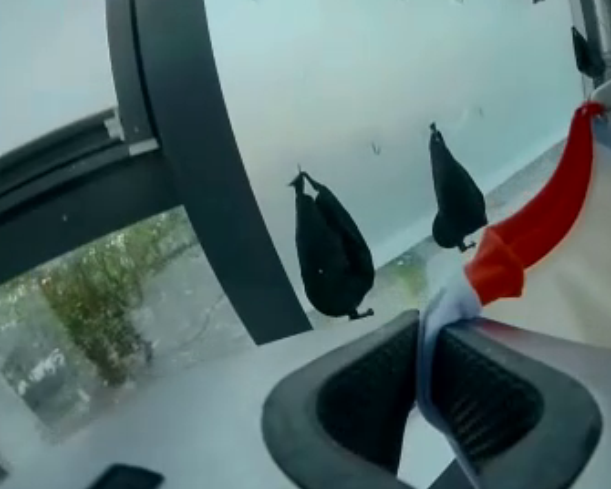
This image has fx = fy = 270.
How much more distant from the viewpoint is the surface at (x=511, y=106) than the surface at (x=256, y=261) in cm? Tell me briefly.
That's about 20.1 cm.
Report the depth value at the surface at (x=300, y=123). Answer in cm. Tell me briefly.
Depth: 42.7 cm.
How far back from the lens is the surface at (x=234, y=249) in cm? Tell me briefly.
Estimated at 35.1 cm.
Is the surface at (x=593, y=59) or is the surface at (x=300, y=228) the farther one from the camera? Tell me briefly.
The surface at (x=593, y=59), it's more distant.
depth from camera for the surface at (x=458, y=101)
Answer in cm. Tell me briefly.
Depth: 50.4 cm.
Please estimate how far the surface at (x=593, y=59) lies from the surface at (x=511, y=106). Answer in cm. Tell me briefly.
Close to 87.1 cm.
